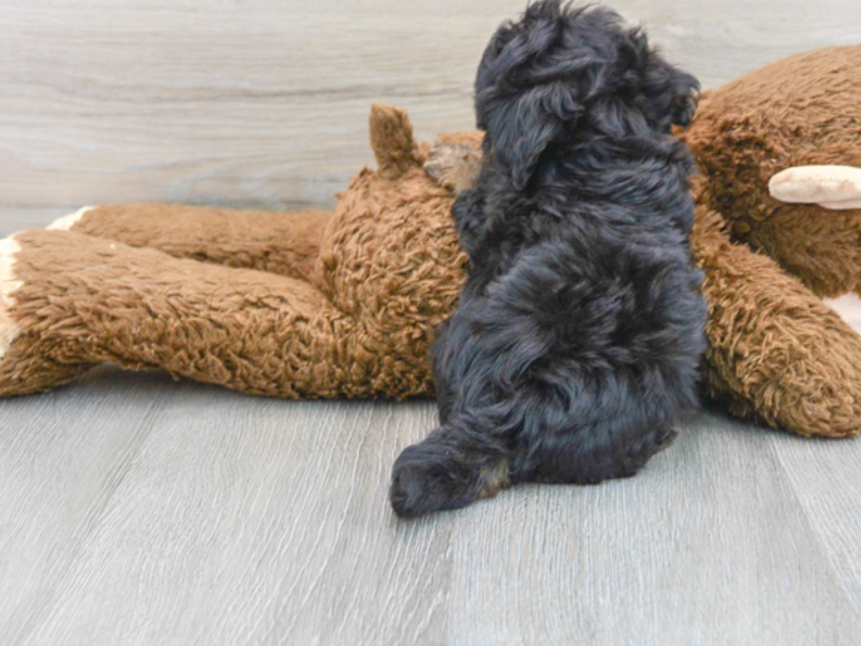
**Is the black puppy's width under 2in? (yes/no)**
no

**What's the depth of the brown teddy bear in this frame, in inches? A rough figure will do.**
29

